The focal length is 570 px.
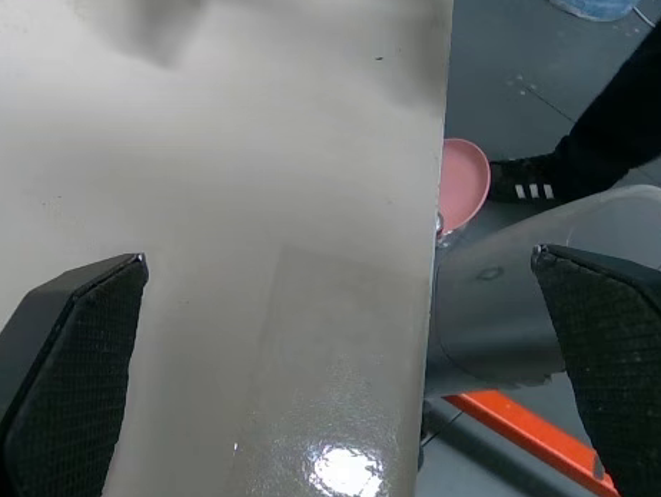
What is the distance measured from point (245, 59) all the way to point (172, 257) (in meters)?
0.073

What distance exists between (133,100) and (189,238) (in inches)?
1.92

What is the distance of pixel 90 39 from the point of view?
0.160m

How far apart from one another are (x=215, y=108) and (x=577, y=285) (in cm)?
10.1

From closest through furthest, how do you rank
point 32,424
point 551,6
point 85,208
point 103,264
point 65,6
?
point 32,424 < point 103,264 < point 85,208 < point 65,6 < point 551,6

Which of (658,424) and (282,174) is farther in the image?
(282,174)

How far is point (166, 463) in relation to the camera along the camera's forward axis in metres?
0.098

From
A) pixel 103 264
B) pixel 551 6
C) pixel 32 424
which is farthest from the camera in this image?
pixel 551 6

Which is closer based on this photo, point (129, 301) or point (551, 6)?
point (129, 301)

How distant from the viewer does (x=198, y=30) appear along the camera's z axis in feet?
0.555

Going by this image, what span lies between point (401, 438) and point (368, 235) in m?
0.047

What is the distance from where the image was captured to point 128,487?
3.71 inches

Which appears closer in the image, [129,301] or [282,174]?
[129,301]

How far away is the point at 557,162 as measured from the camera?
0.924 m

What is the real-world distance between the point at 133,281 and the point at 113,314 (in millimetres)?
10

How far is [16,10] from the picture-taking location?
0.164 meters

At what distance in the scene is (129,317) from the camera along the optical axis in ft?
0.304

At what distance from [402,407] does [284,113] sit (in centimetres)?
8.4

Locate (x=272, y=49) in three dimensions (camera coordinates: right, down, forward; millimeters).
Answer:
(-18, -60, 169)

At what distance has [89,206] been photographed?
0.126m

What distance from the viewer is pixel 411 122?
15.9 centimetres

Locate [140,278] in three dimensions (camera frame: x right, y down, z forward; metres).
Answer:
(-0.033, 0.005, 0.098)

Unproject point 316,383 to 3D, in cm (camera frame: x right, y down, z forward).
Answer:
(-0.3, 2.6, 11.1)
